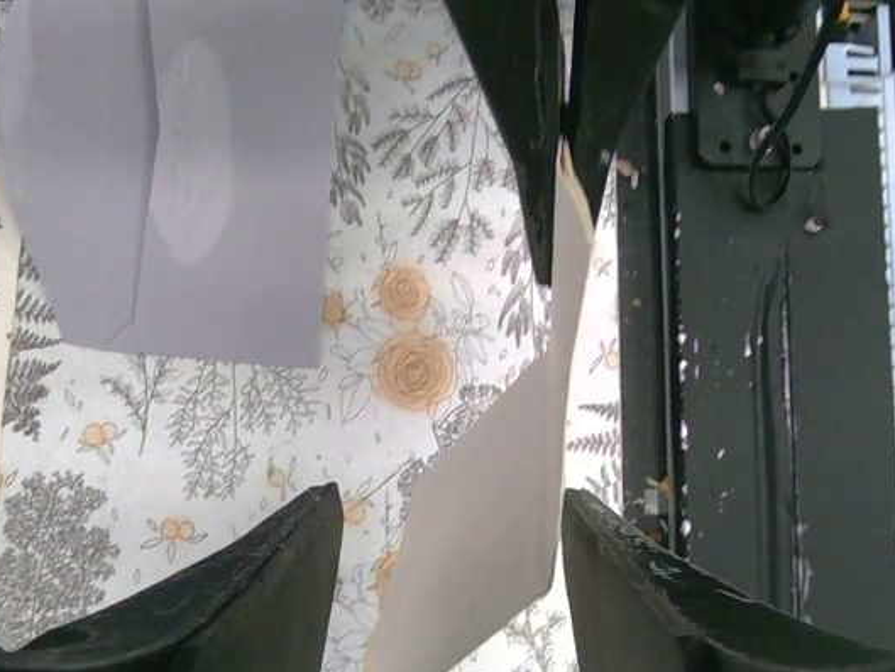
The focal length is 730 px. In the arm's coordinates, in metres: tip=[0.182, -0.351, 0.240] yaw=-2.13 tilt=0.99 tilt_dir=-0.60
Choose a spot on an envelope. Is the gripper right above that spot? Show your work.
Envelope: at (159, 109)
Going straight down, the gripper lands at: (418, 500)
Gap right in the image ≈ -0.126 m
Gap up in the image ≈ 0.182 m
Image right, in the arm's axes = (cos(yaw), sin(yaw)) = (cos(-2.13), sin(-2.13)) = (-0.531, -0.848)
Image up, in the arm's axes = (-sin(yaw), cos(yaw)) = (0.848, -0.531)
Move = gap right · image right + gap up · image up = -0.126 · (-0.531, -0.848) + 0.182 · (0.848, -0.531) = (0.221, 0.010) m
Target = tip + move = (0.182, -0.351) + (0.221, 0.010) = (0.403, -0.341) m
Length of the move = √(0.221² + 0.010²) = 0.221 m
Lined up (within 0.02 m)? 0.221 ≥ 0.02, so no
